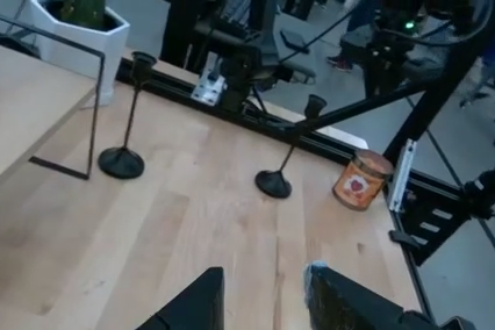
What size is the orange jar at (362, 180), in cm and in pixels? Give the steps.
Actual span ≈ 11.0 cm
Edges: (346, 205), (379, 155)
Span in the image = √((379 − 346)² + (205 − 155)²) = 60 px
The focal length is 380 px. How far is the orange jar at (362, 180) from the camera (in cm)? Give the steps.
Depth = focal length × actual span ÷ span in the image = 380 × 11.0 ÷ 60 = 69.7 cm
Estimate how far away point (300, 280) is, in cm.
51.7
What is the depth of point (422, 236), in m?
0.908
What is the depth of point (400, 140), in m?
0.784
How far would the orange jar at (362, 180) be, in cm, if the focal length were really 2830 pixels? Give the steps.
Depth = focal length × actual span ÷ span in the image = 2830 × 11.0 ÷ 60 = 518.8 cm
